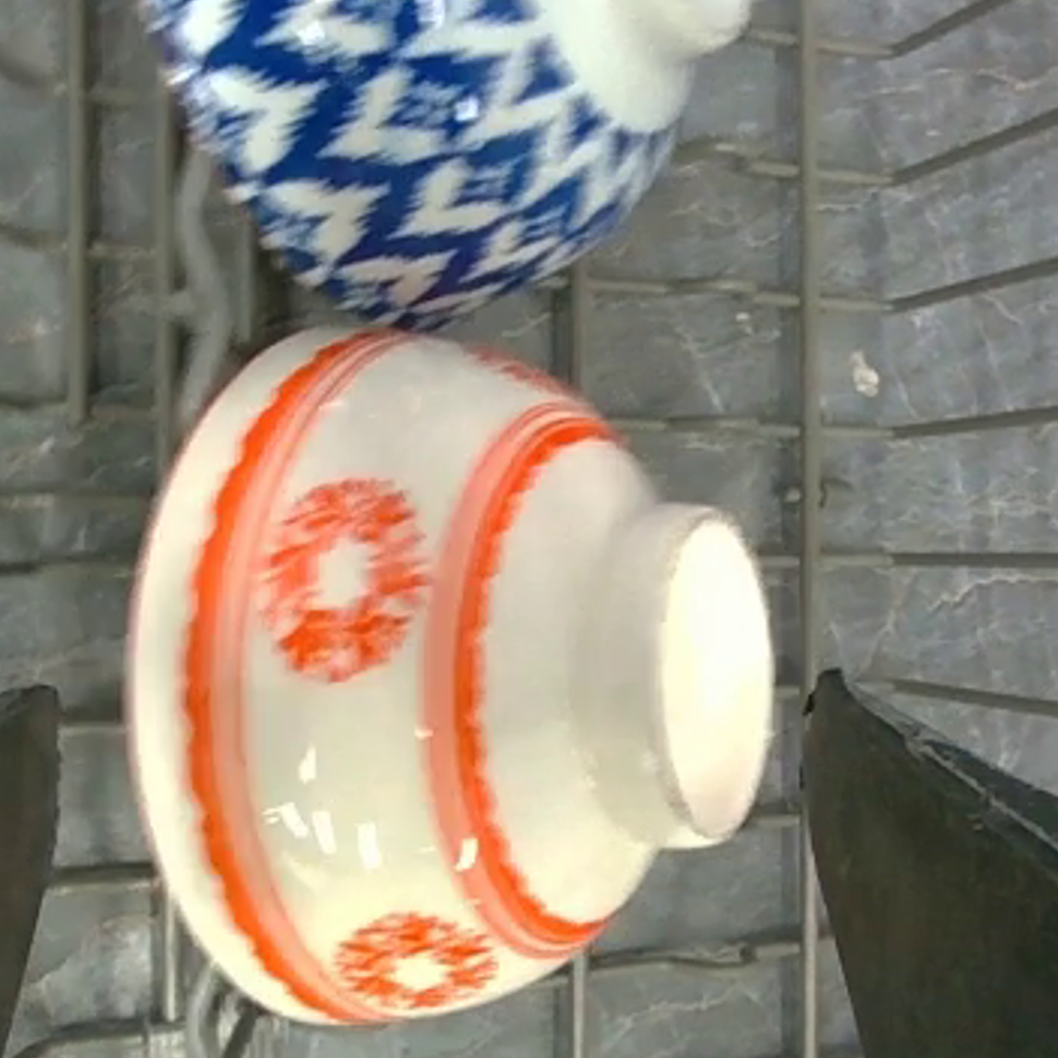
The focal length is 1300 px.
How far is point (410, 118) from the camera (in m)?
0.175
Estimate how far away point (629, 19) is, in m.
0.181
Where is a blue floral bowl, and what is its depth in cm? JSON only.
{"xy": [437, 7], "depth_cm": 16.8}
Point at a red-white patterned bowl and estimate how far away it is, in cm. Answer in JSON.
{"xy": [446, 695], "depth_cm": 16.6}
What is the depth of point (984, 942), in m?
0.100
